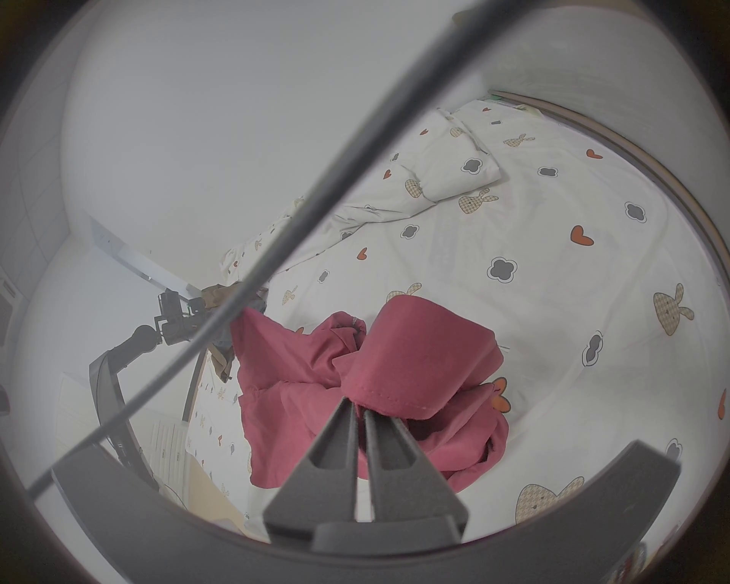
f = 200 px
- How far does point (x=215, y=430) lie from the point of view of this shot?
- 56.3 centimetres
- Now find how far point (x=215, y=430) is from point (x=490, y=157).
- 122.9 centimetres
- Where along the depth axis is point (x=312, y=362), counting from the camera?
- 29.7 centimetres
